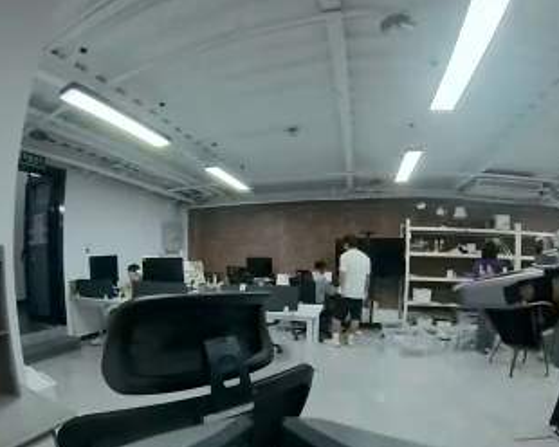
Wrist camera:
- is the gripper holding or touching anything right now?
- no, it doesn't appear to be holding or touching anything.
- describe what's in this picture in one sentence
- an open office with a black office chair up close, desks with monitors, a few people, white shelves and a brick wall at the back.
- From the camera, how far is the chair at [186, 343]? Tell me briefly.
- Somewhere near 1.4 ft.
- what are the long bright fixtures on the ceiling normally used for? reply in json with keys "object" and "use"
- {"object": "ceiling light", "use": "lighting up the room"}
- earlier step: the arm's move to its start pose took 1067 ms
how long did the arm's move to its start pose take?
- 1067 ms
